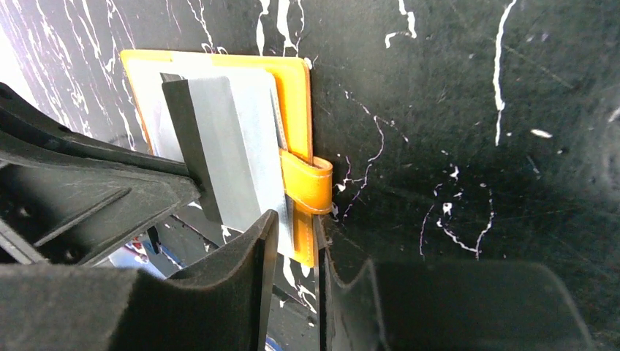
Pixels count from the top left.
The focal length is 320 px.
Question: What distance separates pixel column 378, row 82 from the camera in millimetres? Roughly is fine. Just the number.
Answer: 105

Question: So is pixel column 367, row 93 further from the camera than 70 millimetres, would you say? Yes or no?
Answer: Yes

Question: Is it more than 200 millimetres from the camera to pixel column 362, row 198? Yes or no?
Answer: No

